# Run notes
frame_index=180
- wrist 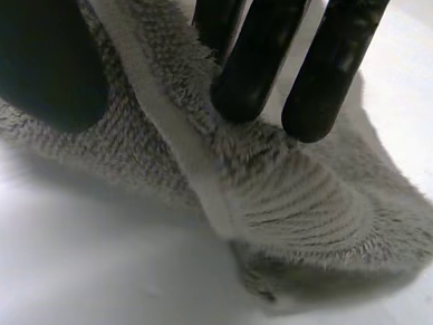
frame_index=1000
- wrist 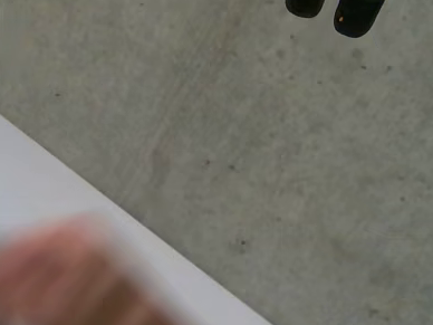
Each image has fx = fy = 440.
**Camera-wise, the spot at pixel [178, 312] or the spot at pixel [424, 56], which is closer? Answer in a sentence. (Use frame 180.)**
Between the spot at pixel [178, 312] and the spot at pixel [424, 56], the one that comes first in depth is the spot at pixel [178, 312].

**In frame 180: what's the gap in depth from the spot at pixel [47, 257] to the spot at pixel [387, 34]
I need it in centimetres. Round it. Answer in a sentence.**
The distance from the camera to the spot at pixel [387, 34] minus the distance to the spot at pixel [47, 257] comes out to 24 cm.

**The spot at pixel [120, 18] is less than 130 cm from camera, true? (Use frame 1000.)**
yes

